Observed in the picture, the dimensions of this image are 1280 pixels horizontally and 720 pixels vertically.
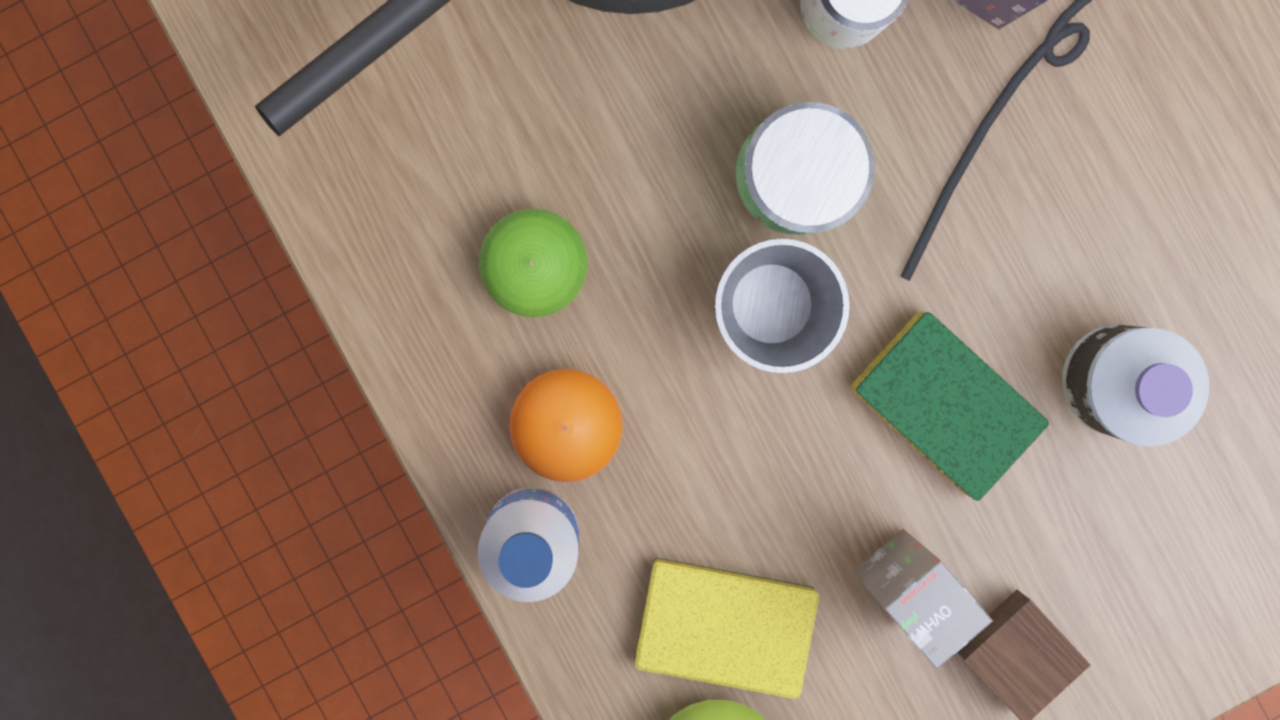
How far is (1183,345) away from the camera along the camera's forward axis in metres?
1.55

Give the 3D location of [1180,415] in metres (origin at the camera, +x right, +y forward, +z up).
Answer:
(0.306, 1.537, -0.031)

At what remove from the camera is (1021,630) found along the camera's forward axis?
63.16 inches

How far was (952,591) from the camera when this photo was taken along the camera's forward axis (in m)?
1.47

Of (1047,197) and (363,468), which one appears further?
(363,468)

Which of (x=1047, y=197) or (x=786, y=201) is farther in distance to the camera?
(x=1047, y=197)

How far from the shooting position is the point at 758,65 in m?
1.64

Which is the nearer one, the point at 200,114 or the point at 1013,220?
the point at 1013,220

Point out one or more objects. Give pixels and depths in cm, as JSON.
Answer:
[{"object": "box", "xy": [922, 597], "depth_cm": 147.2}]

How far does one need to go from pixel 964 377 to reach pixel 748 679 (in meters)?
0.22

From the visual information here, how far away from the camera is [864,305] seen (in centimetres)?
165.0

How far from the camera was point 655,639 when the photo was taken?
162.6 cm

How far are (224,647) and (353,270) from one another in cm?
82.5

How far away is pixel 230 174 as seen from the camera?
2.37 m

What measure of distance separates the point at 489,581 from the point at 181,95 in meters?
0.95

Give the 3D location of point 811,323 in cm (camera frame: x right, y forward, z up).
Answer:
(10.3, 163.0, 2.2)

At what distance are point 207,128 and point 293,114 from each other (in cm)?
89.2

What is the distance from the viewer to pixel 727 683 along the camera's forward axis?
1628 millimetres
